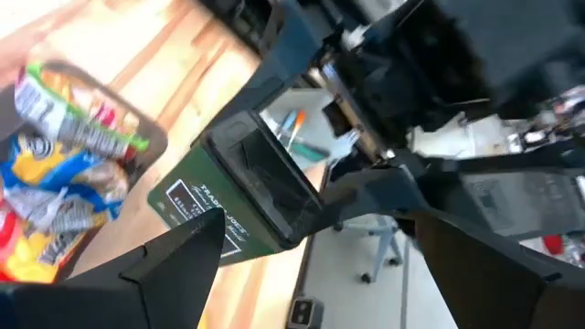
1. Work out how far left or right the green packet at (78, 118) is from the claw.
left 20.0 centimeters
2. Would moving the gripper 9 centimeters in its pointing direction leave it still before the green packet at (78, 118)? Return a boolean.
true
